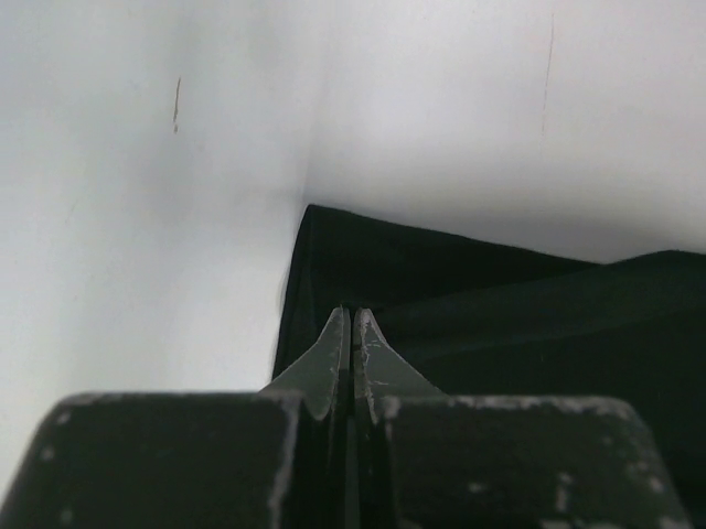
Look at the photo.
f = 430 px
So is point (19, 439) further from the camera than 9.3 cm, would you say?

Yes

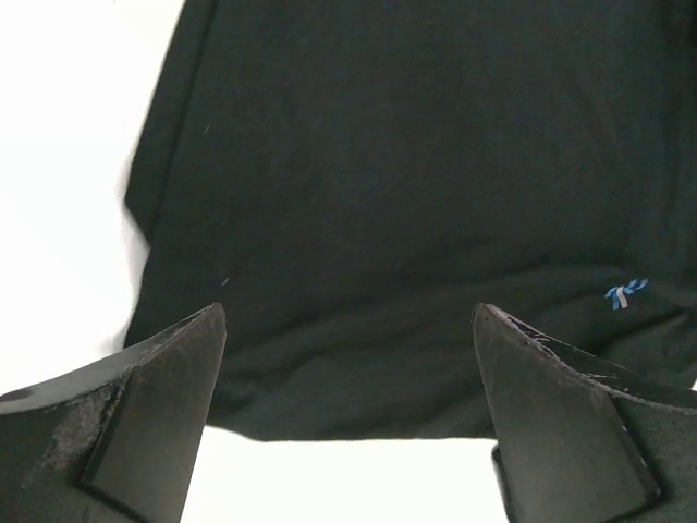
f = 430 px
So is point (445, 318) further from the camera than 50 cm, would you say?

No

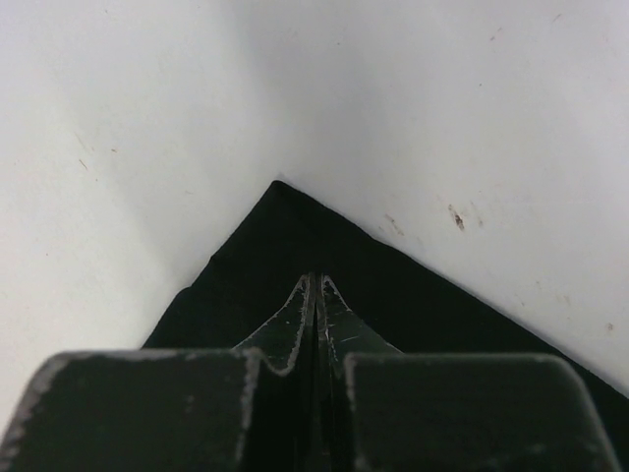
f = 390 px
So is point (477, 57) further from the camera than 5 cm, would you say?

Yes

